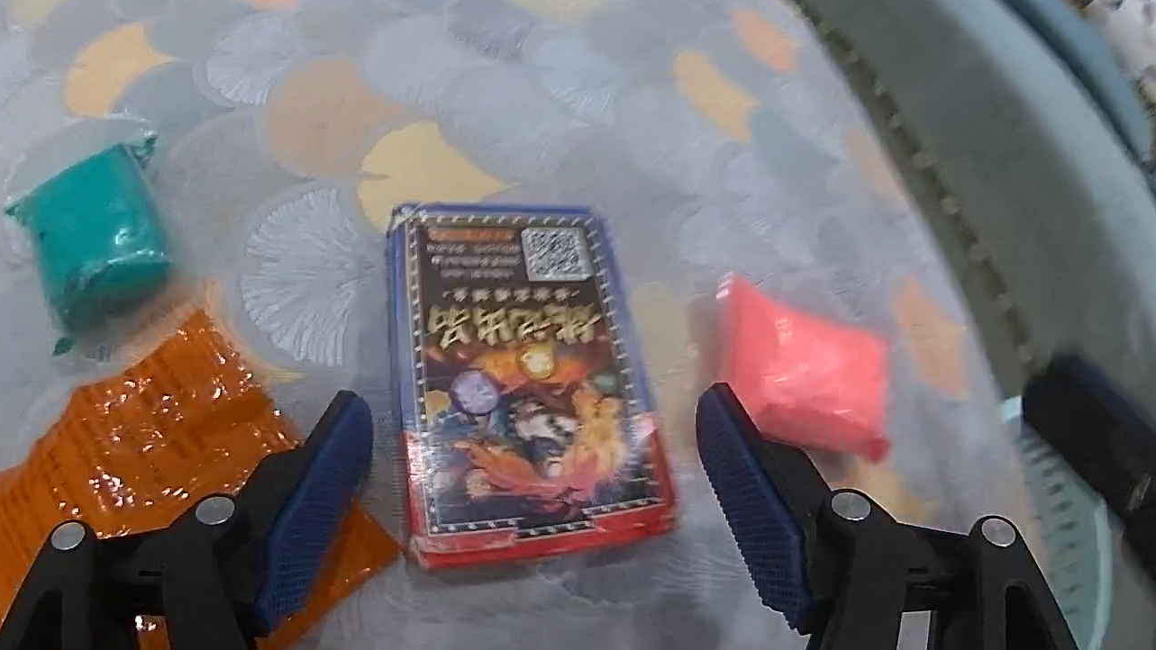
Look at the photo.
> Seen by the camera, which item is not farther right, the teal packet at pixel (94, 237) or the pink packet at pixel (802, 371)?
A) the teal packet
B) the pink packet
A)
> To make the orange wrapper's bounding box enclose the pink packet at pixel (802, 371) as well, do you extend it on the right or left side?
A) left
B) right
B)
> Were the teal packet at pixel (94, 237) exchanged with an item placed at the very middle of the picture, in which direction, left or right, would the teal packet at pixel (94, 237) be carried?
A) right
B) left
A)
